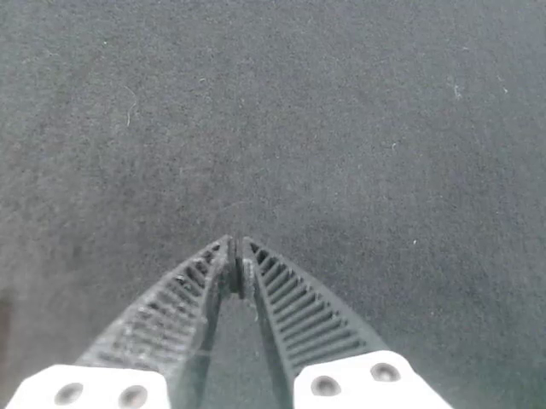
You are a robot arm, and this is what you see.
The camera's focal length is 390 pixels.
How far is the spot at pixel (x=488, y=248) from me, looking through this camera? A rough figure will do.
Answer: In this image, the depth of the spot at pixel (x=488, y=248) is roughly 18cm.
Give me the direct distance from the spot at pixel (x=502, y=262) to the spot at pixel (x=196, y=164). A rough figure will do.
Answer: In the real scene, the spot at pixel (x=502, y=262) and the spot at pixel (x=196, y=164) are separated by 15cm, point to point.
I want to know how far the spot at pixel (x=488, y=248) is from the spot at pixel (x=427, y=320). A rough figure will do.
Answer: The vector from the spot at pixel (x=488, y=248) to the spot at pixel (x=427, y=320) has a length of 5cm.
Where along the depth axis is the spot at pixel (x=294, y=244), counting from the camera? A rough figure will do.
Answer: The camera depth at the spot at pixel (x=294, y=244) is 17cm.
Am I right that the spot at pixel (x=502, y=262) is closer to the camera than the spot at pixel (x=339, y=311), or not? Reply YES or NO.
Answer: NO
